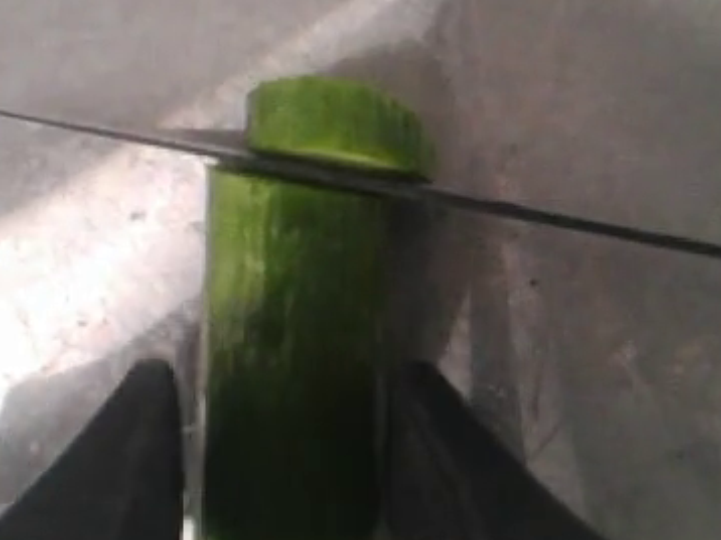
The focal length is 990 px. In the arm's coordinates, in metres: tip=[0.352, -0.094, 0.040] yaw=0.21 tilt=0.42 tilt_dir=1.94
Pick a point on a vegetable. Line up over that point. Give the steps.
Vegetable: pixel (293, 357)
Going straight down, the gripper lands at: (282, 433)
Error right in the picture ≈ 0.002 m
Error up in the picture ≈ 0.010 m
Picture right, in the arm's axes = (cos(yaw), sin(yaw)) = (cos(0.21), sin(0.21)) = (0.978, 0.208)
Picture up, in the arm's axes = (-sin(yaw), cos(yaw)) = (-0.208, 0.978)
Move = error right · picture right + error up · picture up = 0.002 · (0.978, 0.208) + 0.010 · (-0.208, 0.978) = (0.000, 0.010) m
New position = tip + move = (0.352, -0.094) + (0.000, 0.010) = (0.352, -0.084) m
Distance to move = √(0.000² + 0.010²) = 0.010 m
Lined up before the move (within 0.02 m)? 0.010 < 0.02, so yes
